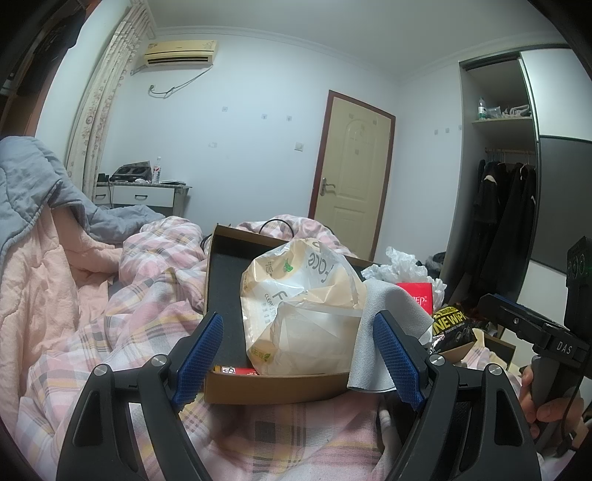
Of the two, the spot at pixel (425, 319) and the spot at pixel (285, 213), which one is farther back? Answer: Of the spot at pixel (425, 319) and the spot at pixel (285, 213), the camera is farther from the spot at pixel (285, 213).
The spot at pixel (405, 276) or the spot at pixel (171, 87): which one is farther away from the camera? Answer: In this photo, of the spot at pixel (405, 276) and the spot at pixel (171, 87), the more distant one is the spot at pixel (171, 87).
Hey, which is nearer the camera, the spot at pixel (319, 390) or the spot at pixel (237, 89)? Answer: Comparing the spot at pixel (319, 390) with the spot at pixel (237, 89), the nearer to the camera is the spot at pixel (319, 390).
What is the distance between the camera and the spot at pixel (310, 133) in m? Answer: The distance between the camera and the spot at pixel (310, 133) comes out to 2.13 meters.
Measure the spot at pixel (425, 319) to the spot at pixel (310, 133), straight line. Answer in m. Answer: Measured in 3D, the distance from the spot at pixel (425, 319) to the spot at pixel (310, 133) is 2.37 meters.
